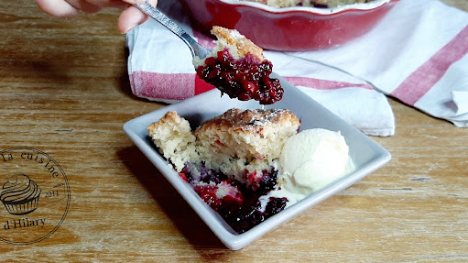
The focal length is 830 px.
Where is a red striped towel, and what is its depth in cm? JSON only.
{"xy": [366, 65], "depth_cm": 72.3}
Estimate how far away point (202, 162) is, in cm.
59.6
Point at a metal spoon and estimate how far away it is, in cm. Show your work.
Position in the image: (174, 29)
Edges: (140, 3), (206, 55)
Size in the image = sqrt((206 - 140)^2 + (55 - 3)^2) = 84 px
True size: about 6.2 cm
Depth = focal length * true size / size in the image = 830 * 6.2 / 84 = 61.3 cm
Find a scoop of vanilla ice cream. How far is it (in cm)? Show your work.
Position in the image: (313, 160)
Edges: (282, 178), (345, 143)
Size in the image = sqrt((345 - 282)^2 + (178 - 143)^2) = 72 px
True size: about 4.9 cm
Depth = focal length * true size / size in the image = 830 * 4.9 / 72 = 56.5 cm
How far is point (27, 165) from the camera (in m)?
0.599
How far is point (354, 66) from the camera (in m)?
0.719
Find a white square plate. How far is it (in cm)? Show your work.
Position in the image: (309, 120)
Edges: (142, 151), (389, 155)
Size in the image = sqrt((389 - 142)^2 + (155 - 151)^2) = 247 px
True size: about 17.2 cm
Depth = focal length * true size / size in the image = 830 * 17.2 / 247 = 57.8 cm
